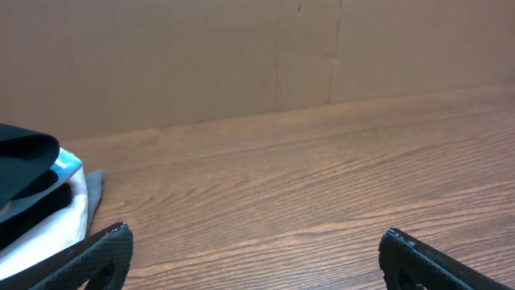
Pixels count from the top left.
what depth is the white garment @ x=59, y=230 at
269 millimetres
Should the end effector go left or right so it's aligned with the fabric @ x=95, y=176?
left
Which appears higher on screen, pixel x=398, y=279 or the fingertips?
the fingertips
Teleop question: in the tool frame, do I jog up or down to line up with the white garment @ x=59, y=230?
down
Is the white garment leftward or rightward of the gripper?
left
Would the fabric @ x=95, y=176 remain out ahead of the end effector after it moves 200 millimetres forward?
yes
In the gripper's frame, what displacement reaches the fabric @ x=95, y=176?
left by 247 millimetres, down by 143 millimetres and forward by 261 millimetres
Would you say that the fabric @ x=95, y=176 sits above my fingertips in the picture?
yes
